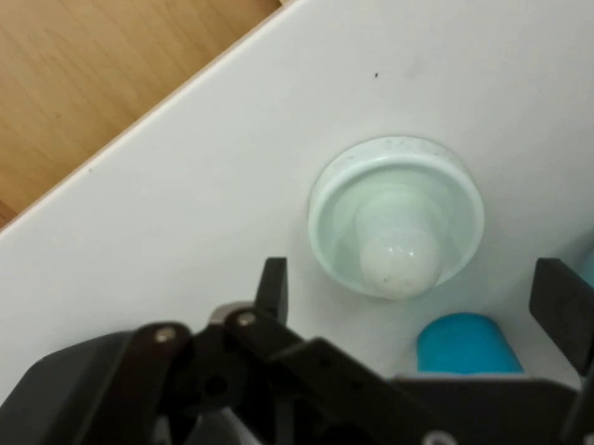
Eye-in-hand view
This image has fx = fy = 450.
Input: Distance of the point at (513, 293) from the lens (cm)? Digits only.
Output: 30.6
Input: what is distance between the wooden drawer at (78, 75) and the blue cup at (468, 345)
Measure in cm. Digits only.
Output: 39.0
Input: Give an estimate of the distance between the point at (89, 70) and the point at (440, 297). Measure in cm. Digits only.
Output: 35.2
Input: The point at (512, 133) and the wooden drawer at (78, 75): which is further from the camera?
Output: wooden drawer at (78, 75)
